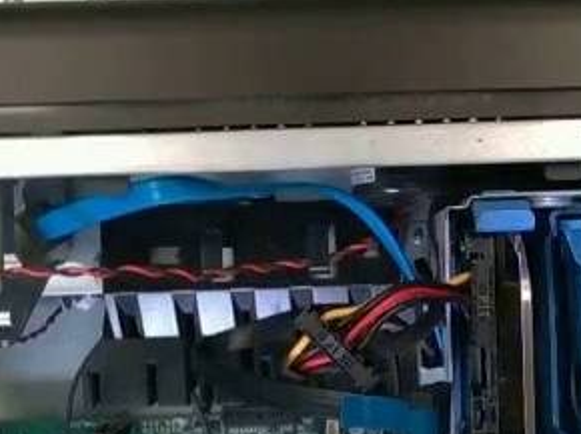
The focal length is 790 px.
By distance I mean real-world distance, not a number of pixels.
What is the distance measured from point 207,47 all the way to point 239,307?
105mm

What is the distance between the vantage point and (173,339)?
0.292 metres

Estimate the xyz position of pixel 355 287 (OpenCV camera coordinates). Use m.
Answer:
(0.023, 0.025, 0.276)

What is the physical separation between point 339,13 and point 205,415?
21.8cm

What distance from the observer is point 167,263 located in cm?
28.8

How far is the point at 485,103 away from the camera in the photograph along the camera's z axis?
0.205 metres

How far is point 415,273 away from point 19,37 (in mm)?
139

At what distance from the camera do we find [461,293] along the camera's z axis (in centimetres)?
21.3

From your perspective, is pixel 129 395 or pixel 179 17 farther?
pixel 129 395

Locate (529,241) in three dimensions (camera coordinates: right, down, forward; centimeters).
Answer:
(7.8, 0.8, 25.0)

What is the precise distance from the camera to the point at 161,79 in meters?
0.216

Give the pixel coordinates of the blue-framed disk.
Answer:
(509, 371)

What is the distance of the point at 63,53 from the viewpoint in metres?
0.221

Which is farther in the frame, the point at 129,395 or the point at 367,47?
the point at 129,395

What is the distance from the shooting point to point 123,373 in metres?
0.294

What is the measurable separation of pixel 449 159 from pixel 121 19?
0.311ft

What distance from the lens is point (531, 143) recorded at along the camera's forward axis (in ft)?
0.668

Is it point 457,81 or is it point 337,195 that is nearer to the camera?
point 457,81
